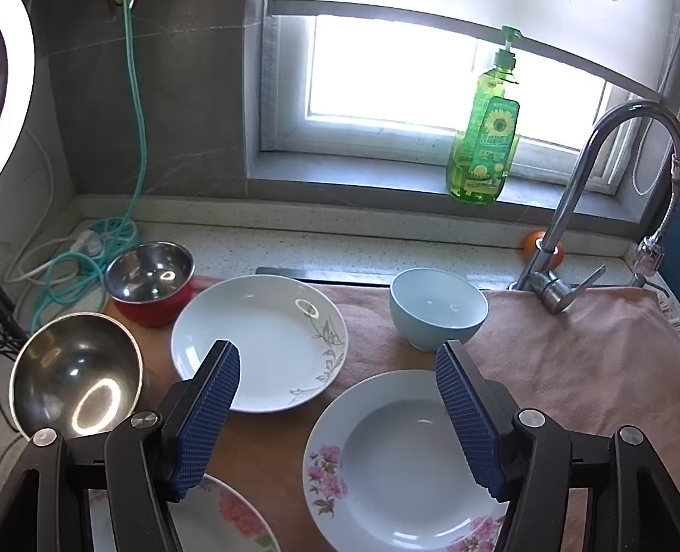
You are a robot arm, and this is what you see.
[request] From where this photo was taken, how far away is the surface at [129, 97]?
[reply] ~44.9 cm
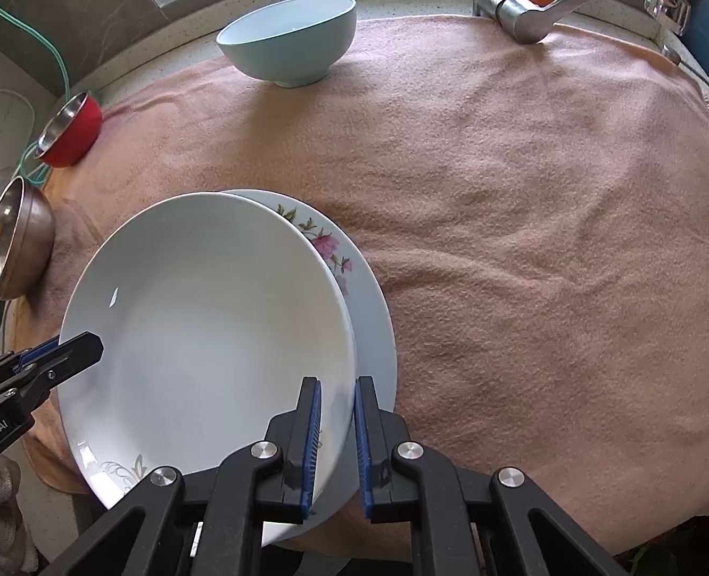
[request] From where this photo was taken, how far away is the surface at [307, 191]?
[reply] ~19.6 cm
